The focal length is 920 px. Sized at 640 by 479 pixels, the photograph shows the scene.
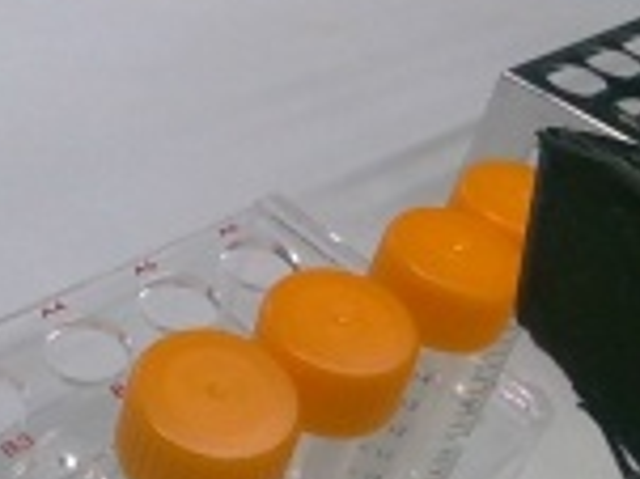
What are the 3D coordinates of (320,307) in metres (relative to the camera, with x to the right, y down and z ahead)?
(-0.001, 0.009, 0.123)

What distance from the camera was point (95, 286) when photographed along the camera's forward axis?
0.189 metres

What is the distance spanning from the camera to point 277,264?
210mm

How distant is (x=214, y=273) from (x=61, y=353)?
0.041m

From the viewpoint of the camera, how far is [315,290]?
0.125m

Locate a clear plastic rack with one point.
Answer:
(69, 353)

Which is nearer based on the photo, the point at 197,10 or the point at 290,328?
the point at 290,328

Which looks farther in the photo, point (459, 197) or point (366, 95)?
point (366, 95)

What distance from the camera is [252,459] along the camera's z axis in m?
0.103

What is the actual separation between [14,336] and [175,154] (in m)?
0.186

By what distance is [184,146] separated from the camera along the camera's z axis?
1.175 ft

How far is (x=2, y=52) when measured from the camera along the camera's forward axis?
382 millimetres

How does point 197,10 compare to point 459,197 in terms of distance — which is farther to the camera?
point 197,10

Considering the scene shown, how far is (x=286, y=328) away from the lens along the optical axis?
119 mm

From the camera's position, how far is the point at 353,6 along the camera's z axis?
492mm

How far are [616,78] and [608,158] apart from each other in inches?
8.98

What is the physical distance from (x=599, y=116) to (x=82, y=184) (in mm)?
169

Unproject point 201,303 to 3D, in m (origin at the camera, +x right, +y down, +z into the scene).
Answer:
(-0.025, 0.013, 0.195)
